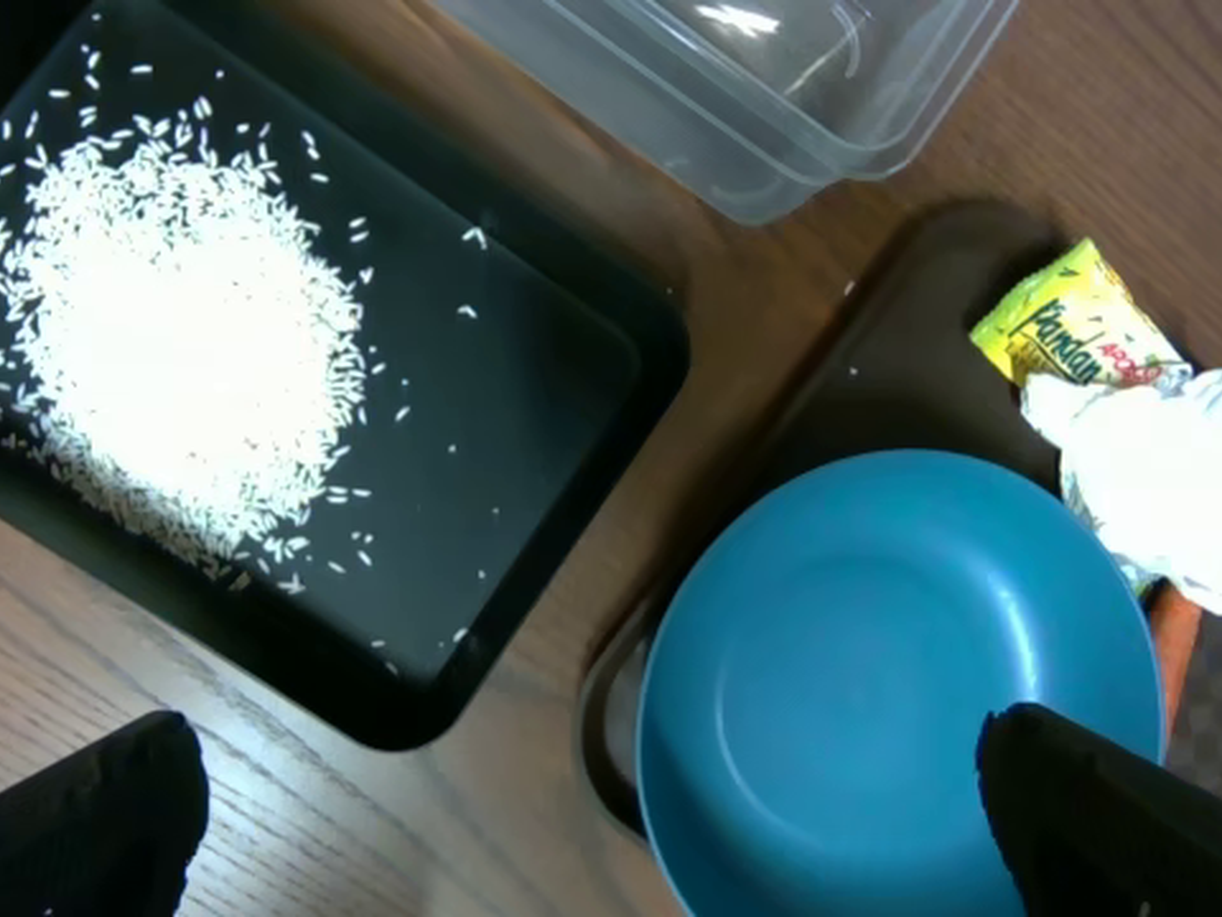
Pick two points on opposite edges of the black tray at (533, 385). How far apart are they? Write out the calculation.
Physical span ≈ 20.7 cm
Edges: (60, 554), (357, 77)
Span in the image = √((357 − 60)² + (554 − 77)²) = 562 px
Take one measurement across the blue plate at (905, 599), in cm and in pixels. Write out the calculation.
Physical span ≈ 19.3 cm
Edges: (644, 685), (1156, 680)
Span in the image = √((1156 − 644)² + (685 − 680)²) = 512 px
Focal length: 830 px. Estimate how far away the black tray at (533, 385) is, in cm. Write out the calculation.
Depth = focal length × physical span / span in the image = 830 × 20.7 / 562 = 30.6 cm
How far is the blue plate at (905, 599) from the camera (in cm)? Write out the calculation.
Depth = focal length × physical span / span in the image = 830 × 19.3 / 512 = 31.3 cm
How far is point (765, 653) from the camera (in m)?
0.331
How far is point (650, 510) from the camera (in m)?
0.332
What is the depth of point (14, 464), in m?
0.296
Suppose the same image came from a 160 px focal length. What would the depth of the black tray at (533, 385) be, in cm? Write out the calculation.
Depth = focal length × physical span / span in the image = 160 × 20.7 / 562 = 5.9 cm
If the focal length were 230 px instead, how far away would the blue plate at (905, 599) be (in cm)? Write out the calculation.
Depth = focal length × physical span / span in the image = 230 × 19.3 / 512 = 8.7 cm
